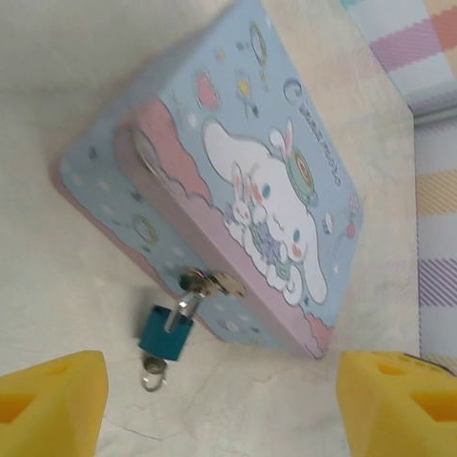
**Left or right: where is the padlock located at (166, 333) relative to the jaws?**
The answer is left.

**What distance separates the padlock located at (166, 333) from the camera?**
It's 19.9 centimeters away.

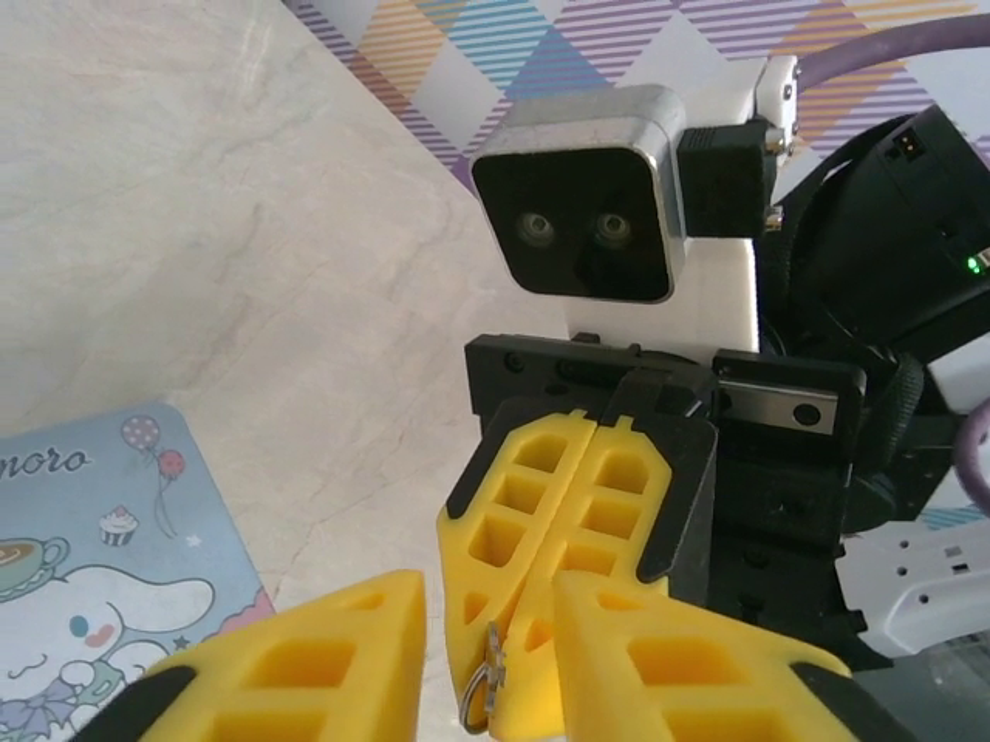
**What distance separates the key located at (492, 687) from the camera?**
It's 10.3 centimeters away.

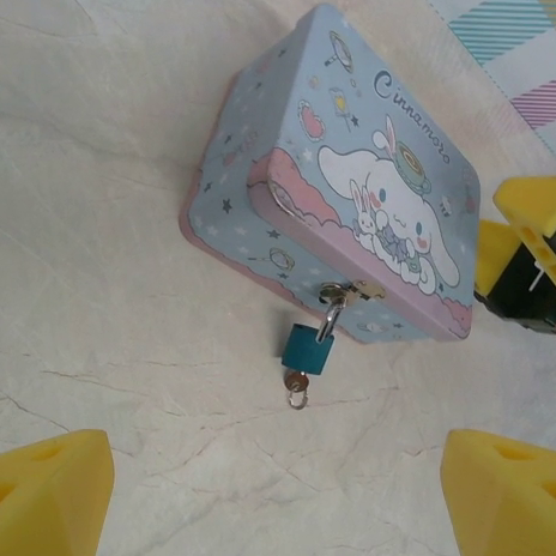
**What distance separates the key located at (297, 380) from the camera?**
It's 28.0 centimeters away.

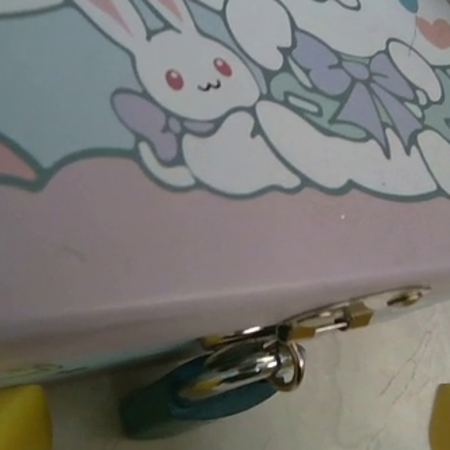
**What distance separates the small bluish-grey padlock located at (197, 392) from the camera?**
It's 9.0 centimeters away.

